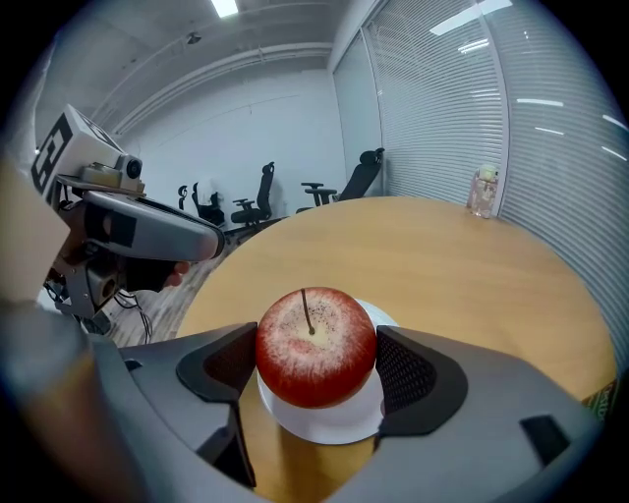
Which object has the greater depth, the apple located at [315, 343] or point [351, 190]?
Point [351, 190].

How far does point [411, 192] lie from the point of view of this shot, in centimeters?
Approx. 102.2 cm.

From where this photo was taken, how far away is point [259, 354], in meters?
Approx. 0.063 m.

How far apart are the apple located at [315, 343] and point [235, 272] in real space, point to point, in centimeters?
Approx. 27.9 cm.

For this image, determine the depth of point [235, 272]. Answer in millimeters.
Approx. 284 mm.

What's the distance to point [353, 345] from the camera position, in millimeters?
Approx. 61 mm.

